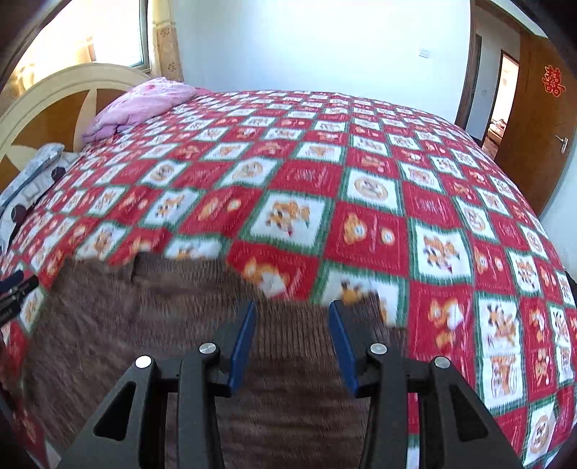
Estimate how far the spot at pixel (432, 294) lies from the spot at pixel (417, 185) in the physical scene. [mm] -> Approximately 202 millimetres.
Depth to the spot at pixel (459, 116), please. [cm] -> Approximately 131.3 centimetres.
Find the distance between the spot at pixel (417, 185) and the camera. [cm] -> Approximately 30.9 centimetres.
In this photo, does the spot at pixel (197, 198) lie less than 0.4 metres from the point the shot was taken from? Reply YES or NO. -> YES.
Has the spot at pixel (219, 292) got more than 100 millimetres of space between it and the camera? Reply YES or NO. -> YES.
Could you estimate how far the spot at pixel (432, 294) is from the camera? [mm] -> Approximately 187 millimetres.
